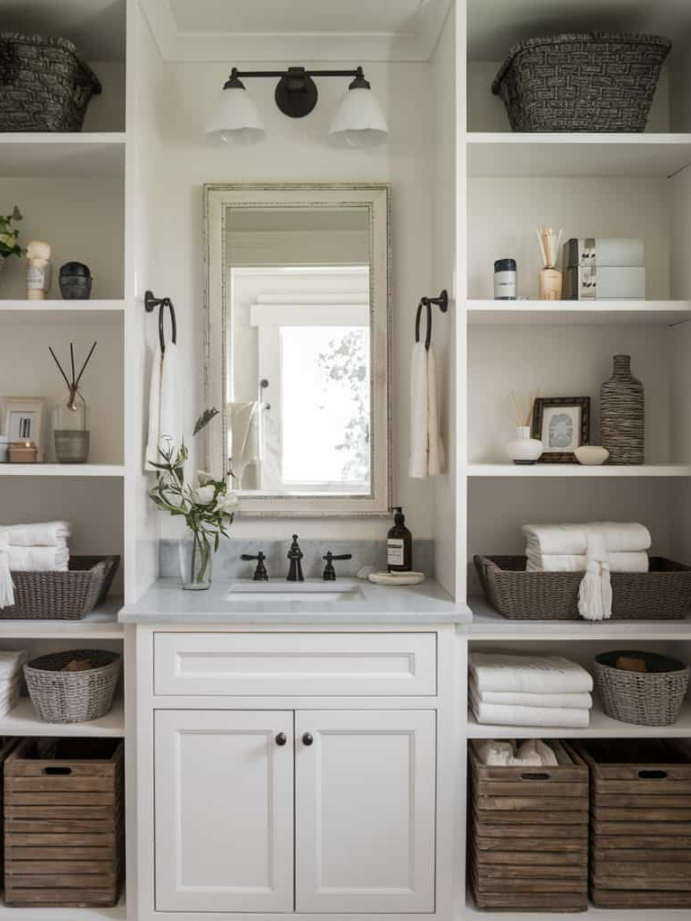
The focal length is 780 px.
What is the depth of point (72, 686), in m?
2.135
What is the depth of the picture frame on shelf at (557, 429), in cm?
243.2
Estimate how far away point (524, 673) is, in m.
2.119
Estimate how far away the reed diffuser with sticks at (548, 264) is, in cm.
229.3
